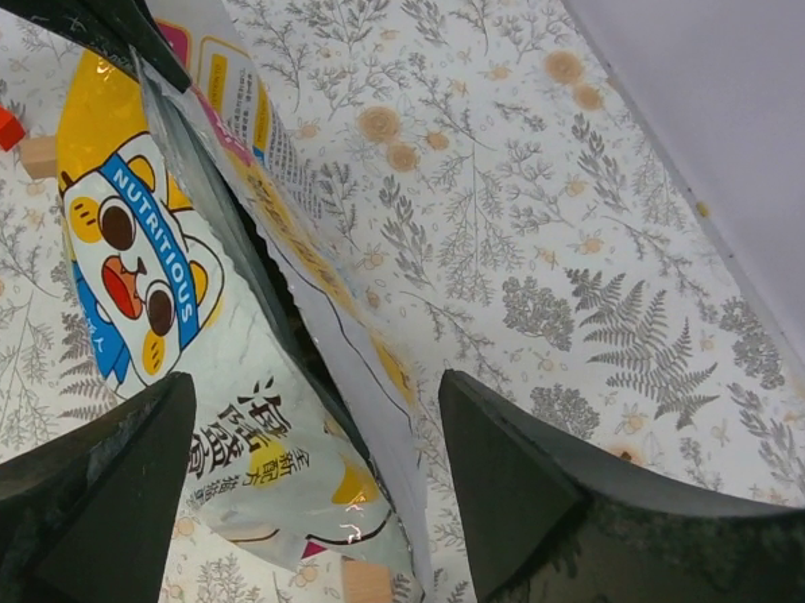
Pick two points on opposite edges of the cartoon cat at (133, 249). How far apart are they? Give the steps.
Actual size ≈ 10.1 cm
Endpoints: (100, 165), (177, 361)
Apparent size = √((177 − 100)² + (361 − 165)²) = 211 px
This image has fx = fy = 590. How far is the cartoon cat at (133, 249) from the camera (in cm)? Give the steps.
Distance from the camera = focal length × actual size / apparent size = 590 × 10.1 / 211 = 28.2 cm
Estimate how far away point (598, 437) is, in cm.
45.8
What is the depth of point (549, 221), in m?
0.519
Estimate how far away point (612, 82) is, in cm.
57.5
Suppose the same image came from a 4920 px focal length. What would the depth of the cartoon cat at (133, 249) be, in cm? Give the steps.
Distance from the camera = focal length × actual size / apparent size = 4920 × 10.1 / 211 = 235.5 cm
